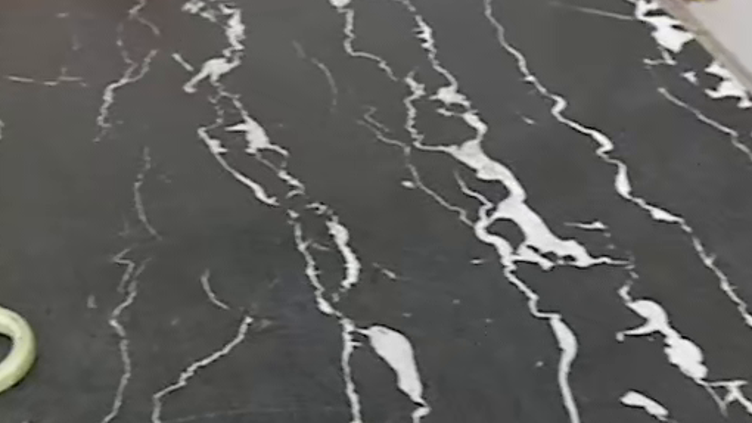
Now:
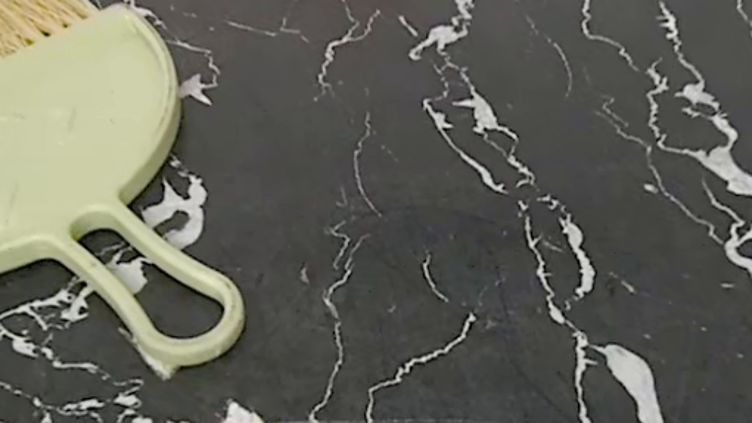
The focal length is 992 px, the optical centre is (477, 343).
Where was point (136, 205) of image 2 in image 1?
out of view
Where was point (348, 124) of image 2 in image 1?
[128, 160]
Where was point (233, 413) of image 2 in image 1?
out of view
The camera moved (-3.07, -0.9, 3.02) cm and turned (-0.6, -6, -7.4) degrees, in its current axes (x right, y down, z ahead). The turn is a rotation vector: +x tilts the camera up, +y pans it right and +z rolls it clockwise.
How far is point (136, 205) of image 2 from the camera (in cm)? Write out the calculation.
In image 1: out of view, so can't triangulate
Depth by eye ≈ 26.1 cm
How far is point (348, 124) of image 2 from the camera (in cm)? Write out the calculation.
In image 1: (128, 160)
Lens distortion: small, but non-square pixels can throw off triangulation
Depth by eye ≈ 28.5 cm
